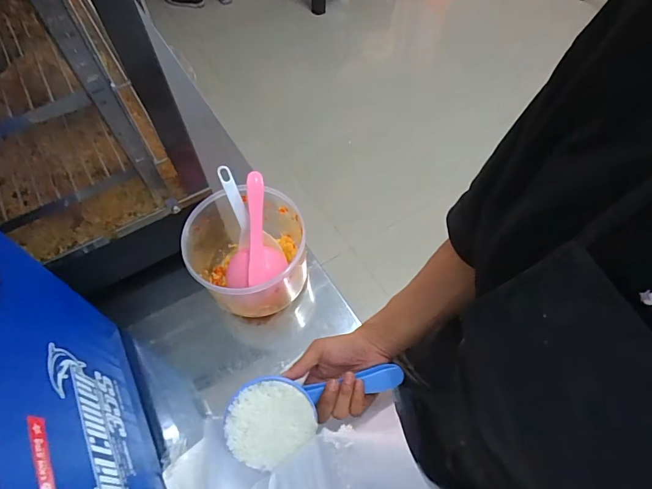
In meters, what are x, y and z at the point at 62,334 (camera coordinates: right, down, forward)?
(-0.258, 0.088, 0.389)

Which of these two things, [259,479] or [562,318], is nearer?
[562,318]

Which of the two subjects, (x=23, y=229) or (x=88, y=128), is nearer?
(x=23, y=229)

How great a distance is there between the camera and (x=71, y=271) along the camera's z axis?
1.818 ft

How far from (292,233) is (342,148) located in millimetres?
1106

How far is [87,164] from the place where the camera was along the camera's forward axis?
586mm

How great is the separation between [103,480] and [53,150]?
0.49 m

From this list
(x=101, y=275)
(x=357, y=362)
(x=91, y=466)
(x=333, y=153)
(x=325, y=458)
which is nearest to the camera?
(x=91, y=466)

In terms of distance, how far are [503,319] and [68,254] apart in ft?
1.74

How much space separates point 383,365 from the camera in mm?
478

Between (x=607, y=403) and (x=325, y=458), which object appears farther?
(x=325, y=458)

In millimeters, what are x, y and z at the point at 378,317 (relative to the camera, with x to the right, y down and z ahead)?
(66, 91, 498)

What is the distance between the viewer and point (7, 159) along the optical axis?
587 millimetres

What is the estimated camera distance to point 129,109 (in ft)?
1.56

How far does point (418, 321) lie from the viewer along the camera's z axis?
18.18 inches

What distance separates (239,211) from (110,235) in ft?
0.58

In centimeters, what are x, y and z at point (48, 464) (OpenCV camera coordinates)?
(-19.6, 15.5, 28.0)

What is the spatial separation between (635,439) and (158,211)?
1.777ft

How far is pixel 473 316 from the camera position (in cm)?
28.8

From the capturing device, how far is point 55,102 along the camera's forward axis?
1.372 feet

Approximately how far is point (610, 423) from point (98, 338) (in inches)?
19.79

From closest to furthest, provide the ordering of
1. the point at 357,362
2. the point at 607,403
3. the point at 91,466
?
the point at 607,403
the point at 91,466
the point at 357,362

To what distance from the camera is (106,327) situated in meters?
0.52
